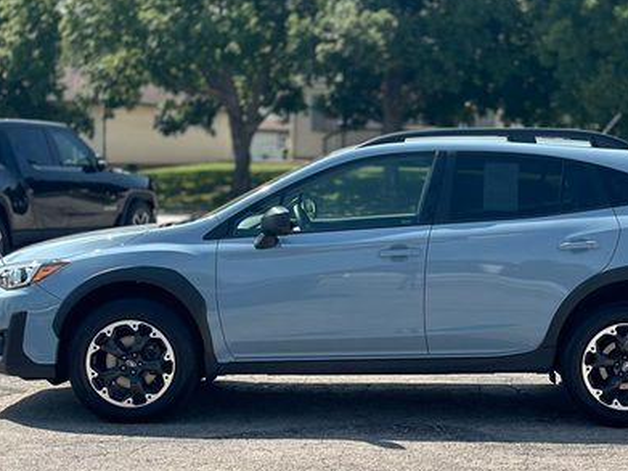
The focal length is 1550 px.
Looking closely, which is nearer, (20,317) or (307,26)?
(20,317)

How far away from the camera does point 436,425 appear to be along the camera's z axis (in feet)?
28.7

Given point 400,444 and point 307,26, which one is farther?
point 307,26

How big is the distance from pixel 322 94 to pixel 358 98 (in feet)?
5.04

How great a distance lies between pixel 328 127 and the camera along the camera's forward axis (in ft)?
211

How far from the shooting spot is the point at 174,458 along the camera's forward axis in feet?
25.6

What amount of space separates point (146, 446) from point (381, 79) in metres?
37.1

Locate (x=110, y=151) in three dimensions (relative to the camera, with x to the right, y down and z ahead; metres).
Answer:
(-8.69, -3.56, 66.55)

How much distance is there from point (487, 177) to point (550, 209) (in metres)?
0.41

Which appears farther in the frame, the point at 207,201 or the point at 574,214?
the point at 207,201

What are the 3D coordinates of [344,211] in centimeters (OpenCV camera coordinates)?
(18, -14, 887)

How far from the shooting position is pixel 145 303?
28.9 feet

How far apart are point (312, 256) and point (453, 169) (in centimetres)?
97

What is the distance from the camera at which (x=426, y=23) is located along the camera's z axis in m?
41.3

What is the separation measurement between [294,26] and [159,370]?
3279 cm

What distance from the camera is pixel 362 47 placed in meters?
39.4

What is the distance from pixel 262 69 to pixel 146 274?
35.4 m

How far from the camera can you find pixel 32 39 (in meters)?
44.6

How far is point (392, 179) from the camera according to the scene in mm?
8976

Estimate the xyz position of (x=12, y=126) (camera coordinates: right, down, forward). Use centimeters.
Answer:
(-351, -127, 1819)

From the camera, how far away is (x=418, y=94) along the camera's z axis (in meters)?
45.0
